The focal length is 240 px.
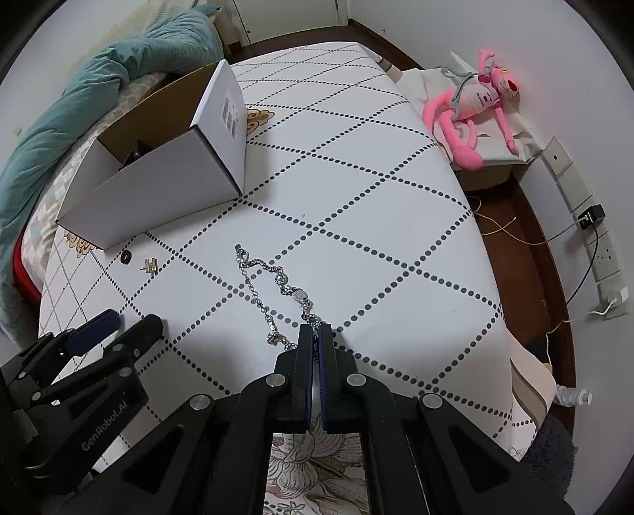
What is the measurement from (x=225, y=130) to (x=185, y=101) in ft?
0.332

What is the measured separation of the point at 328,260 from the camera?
0.145 meters

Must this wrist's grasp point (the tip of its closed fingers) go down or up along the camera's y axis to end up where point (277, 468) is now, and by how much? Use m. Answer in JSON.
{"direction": "down", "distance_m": 0.081}

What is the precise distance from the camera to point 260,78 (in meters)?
0.244

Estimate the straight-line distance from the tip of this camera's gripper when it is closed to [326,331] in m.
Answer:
0.018

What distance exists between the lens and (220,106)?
136 millimetres

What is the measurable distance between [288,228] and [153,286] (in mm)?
117

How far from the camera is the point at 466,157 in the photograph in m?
0.381

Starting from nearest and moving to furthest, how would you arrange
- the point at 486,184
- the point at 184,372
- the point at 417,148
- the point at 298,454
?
the point at 298,454 → the point at 184,372 → the point at 417,148 → the point at 486,184

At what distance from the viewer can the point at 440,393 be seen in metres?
0.108

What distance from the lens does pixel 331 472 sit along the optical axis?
103mm

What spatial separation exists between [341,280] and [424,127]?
0.154 m

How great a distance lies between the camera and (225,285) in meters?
0.150

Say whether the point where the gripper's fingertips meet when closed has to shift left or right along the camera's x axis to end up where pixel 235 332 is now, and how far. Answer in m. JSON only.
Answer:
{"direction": "left", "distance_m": 0.049}

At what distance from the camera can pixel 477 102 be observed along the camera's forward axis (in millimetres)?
427

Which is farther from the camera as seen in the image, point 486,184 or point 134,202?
point 486,184

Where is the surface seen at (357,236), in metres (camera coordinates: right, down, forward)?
(0.026, -0.020, 0.146)

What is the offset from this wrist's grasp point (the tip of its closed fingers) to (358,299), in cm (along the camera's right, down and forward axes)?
(2.3, -2.0, 0.5)

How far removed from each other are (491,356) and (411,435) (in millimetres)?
84

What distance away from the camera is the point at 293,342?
13.2cm

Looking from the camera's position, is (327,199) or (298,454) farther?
(327,199)

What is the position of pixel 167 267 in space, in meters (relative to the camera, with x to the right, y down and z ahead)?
(-0.114, -0.001, 0.164)

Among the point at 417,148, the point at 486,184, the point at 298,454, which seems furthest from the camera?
the point at 486,184

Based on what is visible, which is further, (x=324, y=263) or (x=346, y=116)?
(x=346, y=116)

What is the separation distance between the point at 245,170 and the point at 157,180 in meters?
0.073

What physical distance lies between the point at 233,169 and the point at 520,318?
28.59 inches

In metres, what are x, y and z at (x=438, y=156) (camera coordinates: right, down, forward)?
(0.095, -0.087, 0.157)
